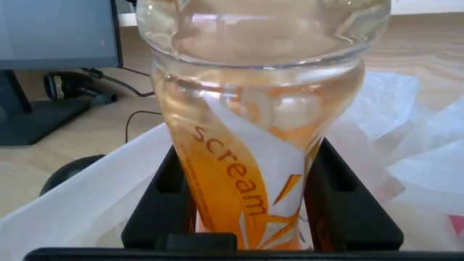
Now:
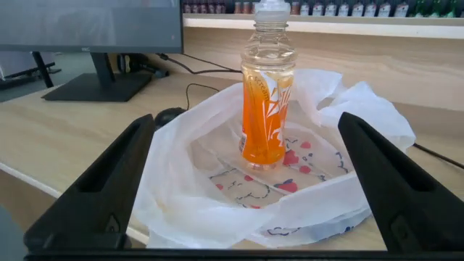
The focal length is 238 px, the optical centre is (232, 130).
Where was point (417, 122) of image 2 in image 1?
out of view
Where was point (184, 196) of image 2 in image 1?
out of view
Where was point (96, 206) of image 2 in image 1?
on the gripper
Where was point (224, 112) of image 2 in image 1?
hidden
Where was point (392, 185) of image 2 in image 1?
on the gripper
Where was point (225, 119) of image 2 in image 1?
hidden
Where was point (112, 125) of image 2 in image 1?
out of view
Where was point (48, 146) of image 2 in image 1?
out of view
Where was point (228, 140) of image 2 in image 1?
hidden
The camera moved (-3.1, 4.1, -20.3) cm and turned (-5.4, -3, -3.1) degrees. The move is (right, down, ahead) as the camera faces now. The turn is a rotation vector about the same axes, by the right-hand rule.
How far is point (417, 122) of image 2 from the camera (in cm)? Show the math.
Match in image 1: out of view, so can't triangulate
Estimated depth ≈ 48.0 cm
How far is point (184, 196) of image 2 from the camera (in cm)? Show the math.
Match in image 1: out of view, so can't triangulate
Estimated depth ≈ 26.5 cm
